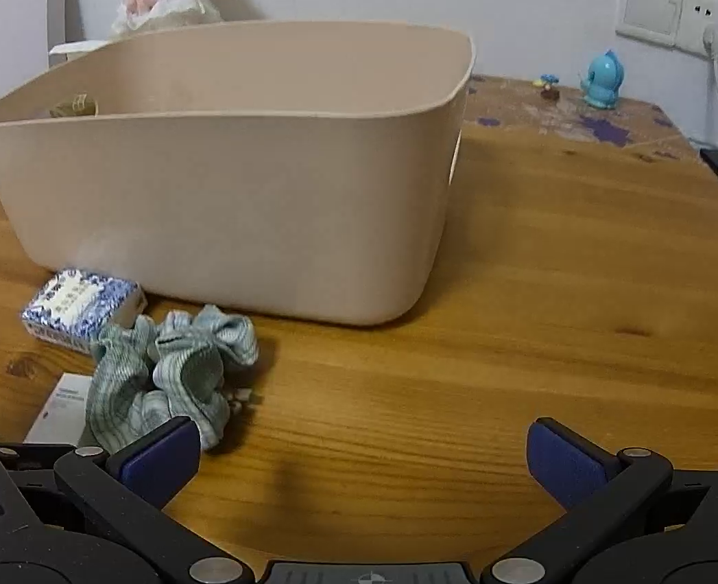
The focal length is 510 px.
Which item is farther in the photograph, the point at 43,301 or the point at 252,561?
the point at 43,301

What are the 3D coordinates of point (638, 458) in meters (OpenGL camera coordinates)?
(0.054, -0.032, -0.085)

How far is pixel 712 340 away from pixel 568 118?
34.0 cm

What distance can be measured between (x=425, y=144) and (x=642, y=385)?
16.1 cm

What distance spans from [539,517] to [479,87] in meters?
0.528

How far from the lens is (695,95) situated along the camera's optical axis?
0.561 meters

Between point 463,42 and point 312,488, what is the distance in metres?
0.274

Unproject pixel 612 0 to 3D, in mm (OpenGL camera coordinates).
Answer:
(318, 373, -517)

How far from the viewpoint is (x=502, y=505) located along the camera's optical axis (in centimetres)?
18.6

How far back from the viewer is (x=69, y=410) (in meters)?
0.204

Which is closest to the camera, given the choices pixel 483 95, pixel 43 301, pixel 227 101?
pixel 43 301

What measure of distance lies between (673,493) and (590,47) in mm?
652

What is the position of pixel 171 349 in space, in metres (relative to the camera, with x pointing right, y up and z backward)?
(-0.077, -0.023, -0.200)

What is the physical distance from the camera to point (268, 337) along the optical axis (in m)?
0.261

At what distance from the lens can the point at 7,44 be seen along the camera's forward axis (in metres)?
0.604

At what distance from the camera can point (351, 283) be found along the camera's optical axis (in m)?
0.235

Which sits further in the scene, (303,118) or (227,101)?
(227,101)

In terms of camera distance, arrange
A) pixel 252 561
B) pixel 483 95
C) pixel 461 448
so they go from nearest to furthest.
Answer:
pixel 252 561, pixel 461 448, pixel 483 95

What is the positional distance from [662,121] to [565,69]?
14.7 cm

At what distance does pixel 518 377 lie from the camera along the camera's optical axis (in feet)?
0.780

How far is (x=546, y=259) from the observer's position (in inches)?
12.22

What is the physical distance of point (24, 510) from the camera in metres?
0.062

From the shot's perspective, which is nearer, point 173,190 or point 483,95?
point 173,190
